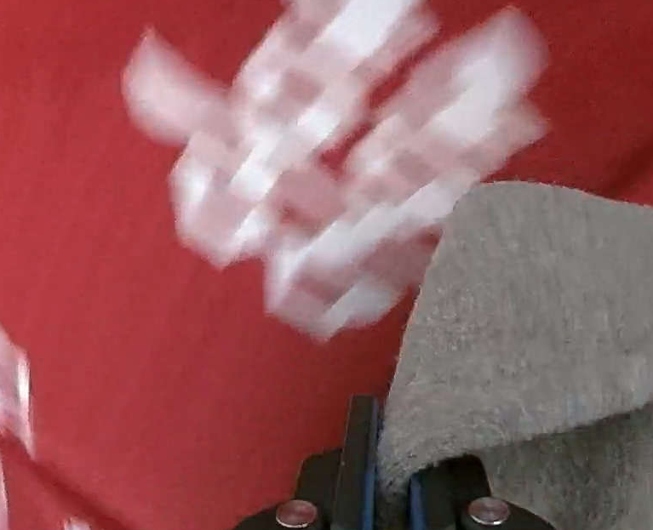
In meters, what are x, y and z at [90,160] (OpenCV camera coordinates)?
(-0.131, -0.057, 0.264)

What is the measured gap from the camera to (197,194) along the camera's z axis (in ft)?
0.85

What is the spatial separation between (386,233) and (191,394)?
6.87 inches

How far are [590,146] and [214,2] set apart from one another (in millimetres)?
189

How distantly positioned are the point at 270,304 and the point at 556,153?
16.8 centimetres

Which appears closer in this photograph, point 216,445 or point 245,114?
point 245,114

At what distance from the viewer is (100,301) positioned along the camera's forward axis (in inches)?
12.05

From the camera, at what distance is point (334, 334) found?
291mm

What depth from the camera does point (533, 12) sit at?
194mm

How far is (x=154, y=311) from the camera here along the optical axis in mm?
301

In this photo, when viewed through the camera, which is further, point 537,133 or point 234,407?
point 234,407

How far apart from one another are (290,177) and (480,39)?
0.11 metres

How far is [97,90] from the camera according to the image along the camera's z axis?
0.801 feet

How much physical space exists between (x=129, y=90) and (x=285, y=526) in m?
0.23

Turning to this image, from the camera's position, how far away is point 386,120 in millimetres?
226

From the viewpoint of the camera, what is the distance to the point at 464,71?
8.29 inches

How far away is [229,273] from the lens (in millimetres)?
279

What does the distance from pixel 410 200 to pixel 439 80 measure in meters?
0.06

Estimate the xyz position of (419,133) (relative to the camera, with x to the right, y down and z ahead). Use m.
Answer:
(0.041, -0.059, 0.227)

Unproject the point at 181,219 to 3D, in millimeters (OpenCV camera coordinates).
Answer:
(-77, -24, 268)
